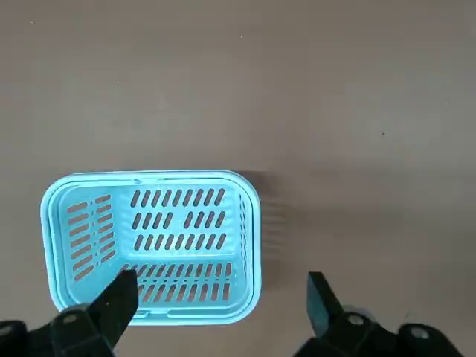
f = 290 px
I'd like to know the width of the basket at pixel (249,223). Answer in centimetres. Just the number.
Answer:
32.6
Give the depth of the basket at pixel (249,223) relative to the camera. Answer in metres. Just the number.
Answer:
0.428
